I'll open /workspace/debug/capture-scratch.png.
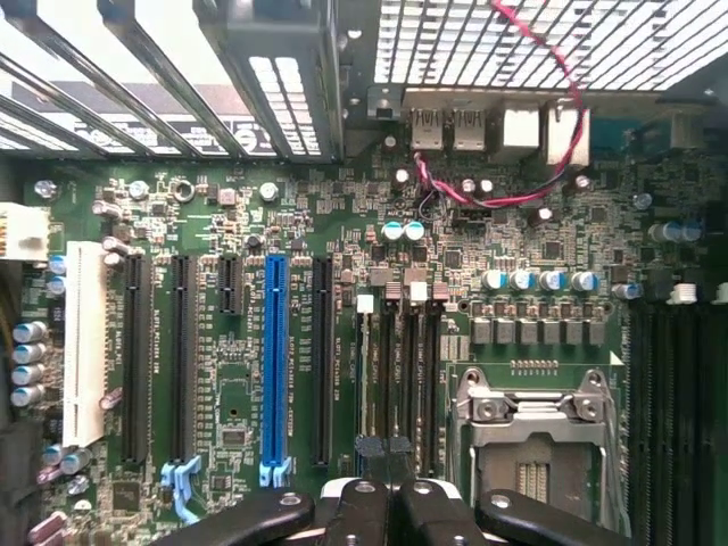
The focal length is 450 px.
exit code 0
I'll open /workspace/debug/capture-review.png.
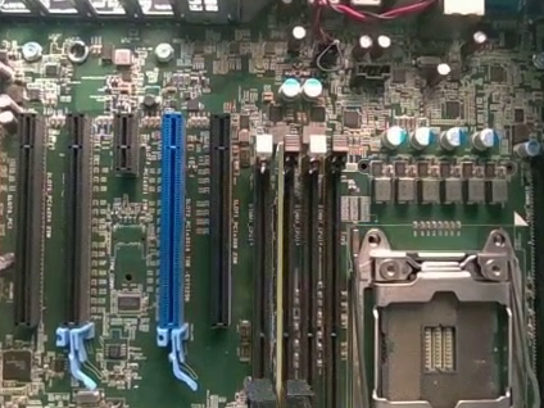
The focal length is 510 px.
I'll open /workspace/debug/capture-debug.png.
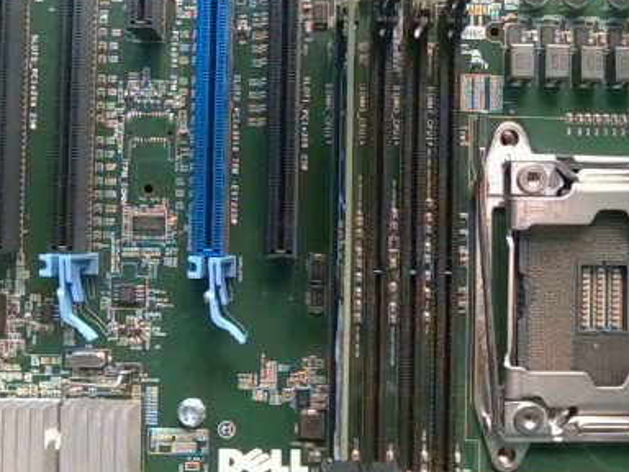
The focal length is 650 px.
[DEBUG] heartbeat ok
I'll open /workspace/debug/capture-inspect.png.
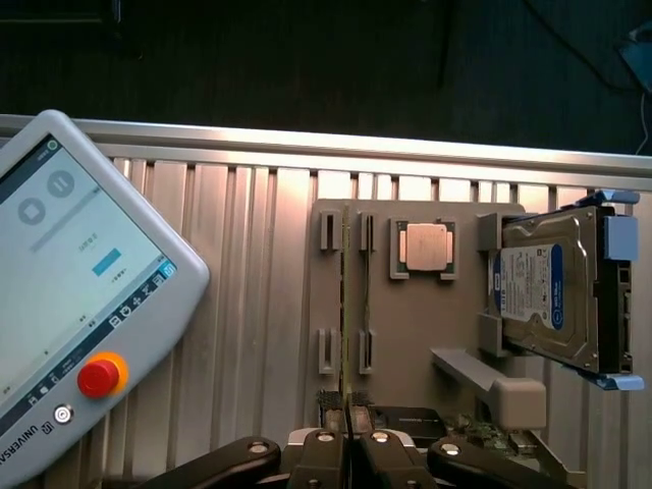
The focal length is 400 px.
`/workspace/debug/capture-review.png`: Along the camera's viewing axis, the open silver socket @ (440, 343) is 22.4 cm out.
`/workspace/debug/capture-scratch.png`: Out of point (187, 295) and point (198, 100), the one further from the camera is point (187, 295).
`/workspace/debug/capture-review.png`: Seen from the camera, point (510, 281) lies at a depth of 22.5 cm.
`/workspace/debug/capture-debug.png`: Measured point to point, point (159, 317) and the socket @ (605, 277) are 13.3 cm apart.
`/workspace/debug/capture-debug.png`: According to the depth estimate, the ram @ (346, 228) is 18.7 cm from the camera.
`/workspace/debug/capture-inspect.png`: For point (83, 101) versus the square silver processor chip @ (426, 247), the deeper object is point (83, 101).
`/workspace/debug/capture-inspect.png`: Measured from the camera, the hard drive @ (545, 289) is 28.2 cm away.
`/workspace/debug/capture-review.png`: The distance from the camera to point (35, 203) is 20.9 cm.
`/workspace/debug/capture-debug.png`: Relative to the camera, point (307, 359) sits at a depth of 19.2 cm.
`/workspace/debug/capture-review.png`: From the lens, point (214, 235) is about 21.7 cm away.
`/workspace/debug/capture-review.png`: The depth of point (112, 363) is 21.6 cm.
